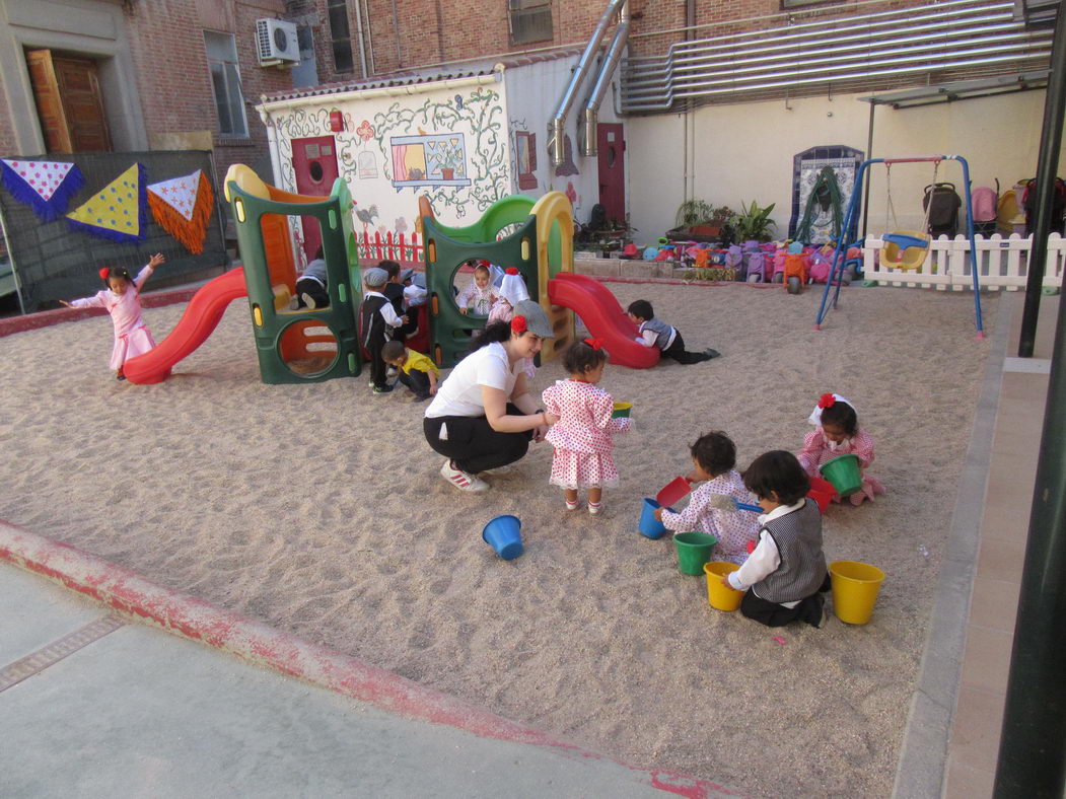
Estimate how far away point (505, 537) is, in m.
4.000
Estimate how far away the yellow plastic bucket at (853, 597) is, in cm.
322.9
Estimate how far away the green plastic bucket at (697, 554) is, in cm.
368.9
